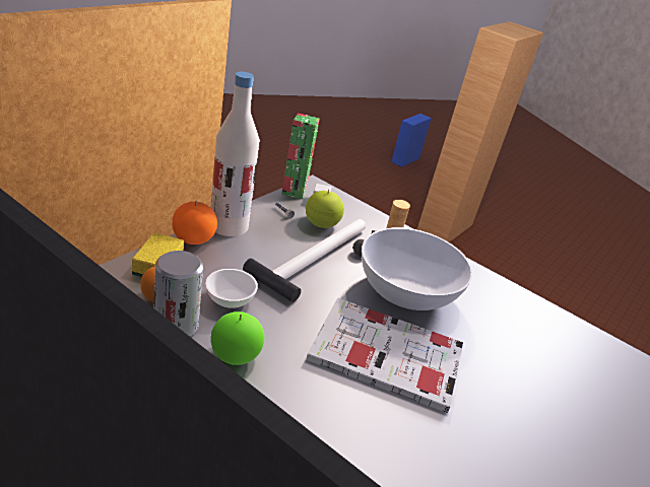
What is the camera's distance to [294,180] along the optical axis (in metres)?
1.281

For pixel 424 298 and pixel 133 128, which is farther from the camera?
pixel 133 128

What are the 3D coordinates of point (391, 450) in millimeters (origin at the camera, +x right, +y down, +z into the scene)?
(88, 274, 794)

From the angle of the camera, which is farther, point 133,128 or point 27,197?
point 133,128

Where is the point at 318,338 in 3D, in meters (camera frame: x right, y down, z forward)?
(-0.010, 0.147, 0.930)

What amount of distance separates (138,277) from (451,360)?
0.524 meters

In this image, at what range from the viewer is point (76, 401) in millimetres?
620

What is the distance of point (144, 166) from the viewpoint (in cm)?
141.8

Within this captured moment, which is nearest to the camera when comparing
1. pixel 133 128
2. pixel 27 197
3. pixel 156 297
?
pixel 156 297

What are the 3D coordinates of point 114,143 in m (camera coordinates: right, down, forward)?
(-0.461, -0.219, 1.316)

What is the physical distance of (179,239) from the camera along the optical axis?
1.042 metres

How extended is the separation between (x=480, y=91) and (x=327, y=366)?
1.971m

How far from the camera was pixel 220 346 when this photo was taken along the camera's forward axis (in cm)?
83.4

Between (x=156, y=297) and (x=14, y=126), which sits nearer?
(x=156, y=297)

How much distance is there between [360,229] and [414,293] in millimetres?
273

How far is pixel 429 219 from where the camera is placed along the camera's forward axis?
2.947m

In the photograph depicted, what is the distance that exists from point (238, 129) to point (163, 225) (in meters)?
0.620

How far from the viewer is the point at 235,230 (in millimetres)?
1134

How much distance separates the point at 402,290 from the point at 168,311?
36.9 centimetres

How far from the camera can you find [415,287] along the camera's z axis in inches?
43.33

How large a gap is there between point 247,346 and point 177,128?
78.0 cm

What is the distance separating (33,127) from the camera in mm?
1146

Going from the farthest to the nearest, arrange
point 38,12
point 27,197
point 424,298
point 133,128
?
point 133,128 > point 27,197 > point 38,12 > point 424,298
